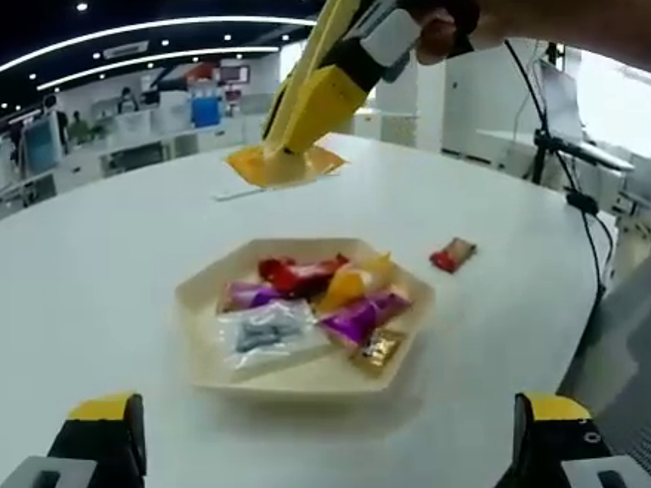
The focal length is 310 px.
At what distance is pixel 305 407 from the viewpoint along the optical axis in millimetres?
185

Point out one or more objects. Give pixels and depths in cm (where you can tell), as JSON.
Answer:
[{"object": "white table", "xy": [21, 317]}, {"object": "red candy", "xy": [452, 255], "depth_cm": 34.9}]

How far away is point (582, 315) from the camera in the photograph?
0.813ft

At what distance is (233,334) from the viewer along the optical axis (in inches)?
8.76

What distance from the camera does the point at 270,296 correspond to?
258mm

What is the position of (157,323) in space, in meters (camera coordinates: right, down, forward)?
(-0.158, 0.072, 0.257)

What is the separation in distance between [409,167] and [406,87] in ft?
12.376

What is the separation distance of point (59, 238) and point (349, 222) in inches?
21.64

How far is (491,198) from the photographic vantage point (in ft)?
1.904

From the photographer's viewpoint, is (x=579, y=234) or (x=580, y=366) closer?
(x=580, y=366)

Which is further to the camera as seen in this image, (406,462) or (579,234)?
(579,234)

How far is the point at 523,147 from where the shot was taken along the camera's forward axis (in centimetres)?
181.0

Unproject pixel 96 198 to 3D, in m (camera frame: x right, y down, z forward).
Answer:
(-0.602, -0.129, 0.660)

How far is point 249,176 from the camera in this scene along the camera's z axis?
15.6cm

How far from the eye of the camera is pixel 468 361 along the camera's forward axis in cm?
21.5

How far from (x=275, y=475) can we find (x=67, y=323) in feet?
0.910

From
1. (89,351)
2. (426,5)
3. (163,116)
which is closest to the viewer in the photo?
(426,5)

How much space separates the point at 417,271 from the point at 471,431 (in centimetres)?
19.8
